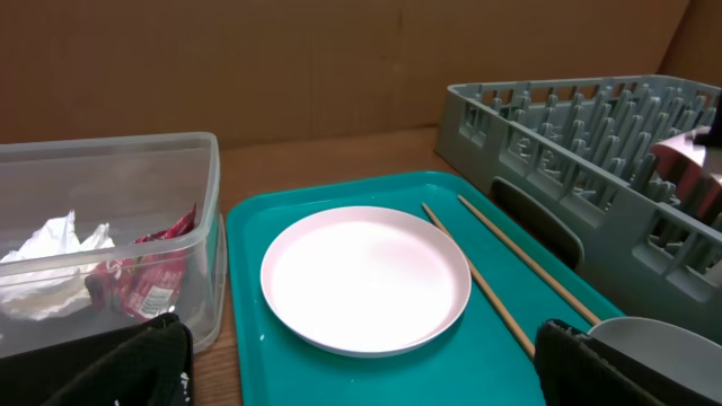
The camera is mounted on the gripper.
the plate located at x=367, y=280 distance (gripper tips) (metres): 0.247
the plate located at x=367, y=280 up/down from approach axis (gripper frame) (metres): down 0.141
